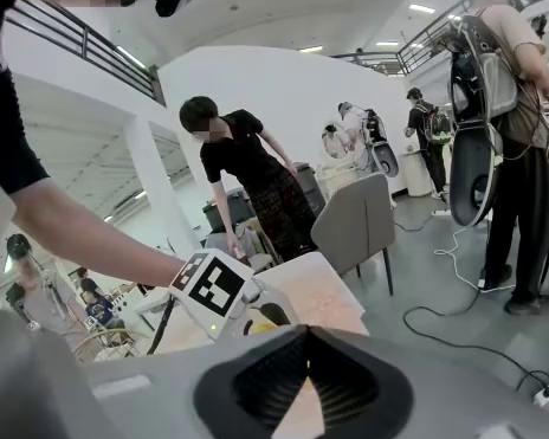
**Question:** Compute the depth of the spot at pixel (321,219) in camera coordinates.
**Answer:** 66.9 cm.

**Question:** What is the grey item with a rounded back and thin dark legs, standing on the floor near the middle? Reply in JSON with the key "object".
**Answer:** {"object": "chair"}

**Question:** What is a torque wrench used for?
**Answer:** It is used to tighten nuts and bolts to a set torque.

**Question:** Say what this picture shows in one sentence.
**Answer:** A wide-angle view of a bright indoor space where several people are standing or working, with an arm and a device bearing a black-and-white square marker in the foreground.

**Question:** What is the true 3D distance from the grey chair at (356,225) to the spot at pixel (260,244)?
**Answer:** 95.1 cm.

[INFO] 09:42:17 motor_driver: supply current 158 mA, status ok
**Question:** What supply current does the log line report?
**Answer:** 158 mA

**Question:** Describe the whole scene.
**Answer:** This is a large white room with a high ceiling, strip lights and dark railings on an upper level. Several people are spread around it, some wearing backpack-like gear, and one in a dark top is leaning over near a table. Cables run across the grey floor, and part of a gripper fills the bottom of the view.

**Question:** Let me know the depth of the spot at pixel (260,244).
**Answer:** 150.5 cm.

**Question:** Say the depth of the grey chair at (356,225).
**Answer:** 69.1 cm.

